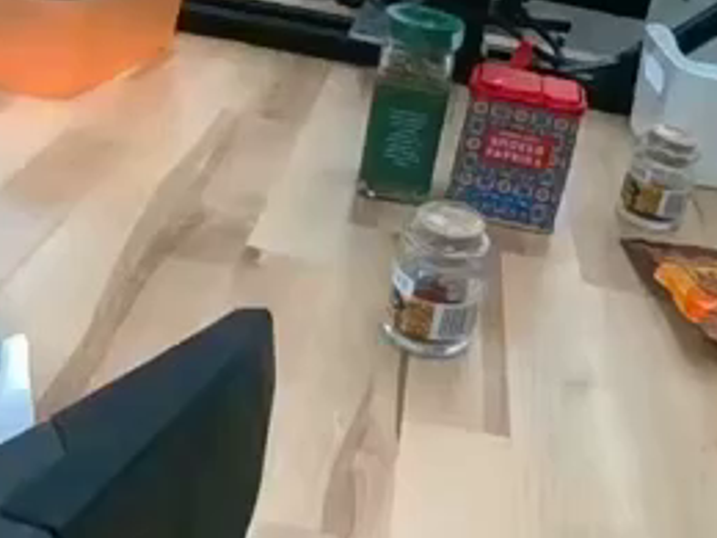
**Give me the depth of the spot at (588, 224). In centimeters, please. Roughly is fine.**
54

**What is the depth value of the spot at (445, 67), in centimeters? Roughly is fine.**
49

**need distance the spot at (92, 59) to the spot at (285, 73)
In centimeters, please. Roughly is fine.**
15

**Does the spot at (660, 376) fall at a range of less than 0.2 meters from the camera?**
No

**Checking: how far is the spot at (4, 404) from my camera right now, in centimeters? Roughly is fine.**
33

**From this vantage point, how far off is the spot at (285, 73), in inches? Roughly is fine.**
27

